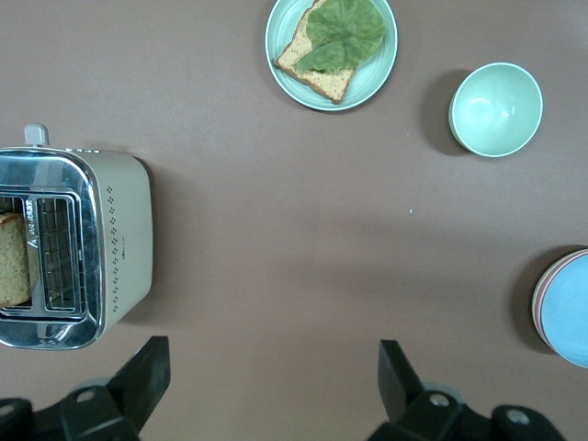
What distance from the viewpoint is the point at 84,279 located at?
43.6 centimetres

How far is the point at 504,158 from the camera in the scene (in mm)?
587

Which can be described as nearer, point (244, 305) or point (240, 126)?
point (240, 126)

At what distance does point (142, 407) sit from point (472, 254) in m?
0.604

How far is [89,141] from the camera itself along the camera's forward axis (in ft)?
1.886

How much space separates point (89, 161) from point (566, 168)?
72.2 cm

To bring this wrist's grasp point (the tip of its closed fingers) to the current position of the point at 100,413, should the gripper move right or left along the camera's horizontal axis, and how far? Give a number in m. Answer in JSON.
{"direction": "left", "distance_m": 0.043}

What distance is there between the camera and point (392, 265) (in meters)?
0.613

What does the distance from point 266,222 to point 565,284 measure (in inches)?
20.02

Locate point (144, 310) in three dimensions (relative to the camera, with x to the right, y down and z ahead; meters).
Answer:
(-0.267, 0.152, 0.622)

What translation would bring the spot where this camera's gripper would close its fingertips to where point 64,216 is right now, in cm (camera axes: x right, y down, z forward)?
(-28.2, -7.2, 28.1)

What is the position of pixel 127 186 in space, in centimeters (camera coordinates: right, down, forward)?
(-23.7, -5.4, 49.5)

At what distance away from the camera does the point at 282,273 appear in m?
0.613

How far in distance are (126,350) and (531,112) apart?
30.75 inches

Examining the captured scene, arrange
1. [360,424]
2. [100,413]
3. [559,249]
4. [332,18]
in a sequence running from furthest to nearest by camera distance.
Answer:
[360,424], [559,249], [332,18], [100,413]

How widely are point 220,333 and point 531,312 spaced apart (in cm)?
55.3

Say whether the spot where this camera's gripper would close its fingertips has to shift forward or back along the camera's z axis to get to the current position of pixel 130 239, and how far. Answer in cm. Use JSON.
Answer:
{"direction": "forward", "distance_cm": 33.9}

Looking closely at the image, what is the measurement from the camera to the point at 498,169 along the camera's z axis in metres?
0.590

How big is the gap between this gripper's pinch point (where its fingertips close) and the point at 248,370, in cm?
52.4

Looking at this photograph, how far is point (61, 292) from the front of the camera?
1.490 ft

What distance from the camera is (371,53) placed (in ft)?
1.772

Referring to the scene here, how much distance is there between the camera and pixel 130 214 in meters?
0.501

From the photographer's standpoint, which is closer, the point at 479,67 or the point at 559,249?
the point at 479,67

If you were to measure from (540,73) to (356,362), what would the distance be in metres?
0.572

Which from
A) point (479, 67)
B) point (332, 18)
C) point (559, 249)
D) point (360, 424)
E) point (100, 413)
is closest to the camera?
point (100, 413)

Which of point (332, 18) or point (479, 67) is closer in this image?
point (332, 18)

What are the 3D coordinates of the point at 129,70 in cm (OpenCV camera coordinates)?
(-26.5, -24.4, 55.8)
